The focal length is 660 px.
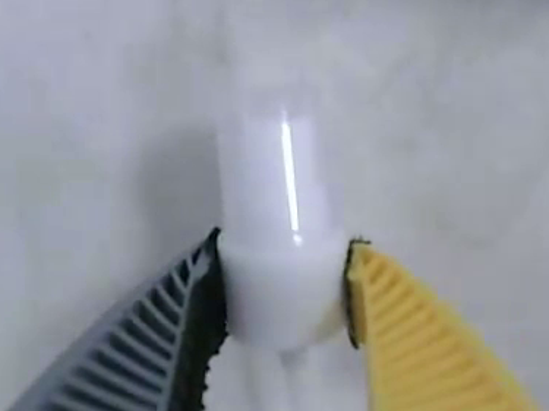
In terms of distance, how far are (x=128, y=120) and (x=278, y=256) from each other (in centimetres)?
4.3

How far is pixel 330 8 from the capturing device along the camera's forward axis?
0.13 metres

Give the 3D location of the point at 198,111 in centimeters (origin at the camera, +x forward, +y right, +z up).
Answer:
(13.3, -1.5, 1.9)

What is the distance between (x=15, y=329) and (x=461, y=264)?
0.302 ft

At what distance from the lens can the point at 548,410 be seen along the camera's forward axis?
147 mm

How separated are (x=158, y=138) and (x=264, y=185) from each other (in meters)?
0.03

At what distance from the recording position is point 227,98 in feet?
0.44

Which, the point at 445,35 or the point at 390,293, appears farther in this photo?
the point at 445,35

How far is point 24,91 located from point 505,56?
98mm

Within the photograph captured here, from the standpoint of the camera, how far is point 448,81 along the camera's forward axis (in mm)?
137

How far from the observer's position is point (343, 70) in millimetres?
134

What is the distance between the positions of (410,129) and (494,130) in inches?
0.72

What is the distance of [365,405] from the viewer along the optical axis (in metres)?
0.14

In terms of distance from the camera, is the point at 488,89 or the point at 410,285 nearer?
the point at 410,285

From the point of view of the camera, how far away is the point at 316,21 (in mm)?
133

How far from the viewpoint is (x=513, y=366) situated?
0.14m

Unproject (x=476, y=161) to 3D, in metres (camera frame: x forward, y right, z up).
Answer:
(0.139, 0.043, 0.009)

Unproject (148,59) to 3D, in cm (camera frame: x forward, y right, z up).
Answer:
(13.1, -2.5, 2.9)

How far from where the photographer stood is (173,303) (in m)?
0.11

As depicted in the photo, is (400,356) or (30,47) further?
(30,47)

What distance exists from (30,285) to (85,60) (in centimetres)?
4.6
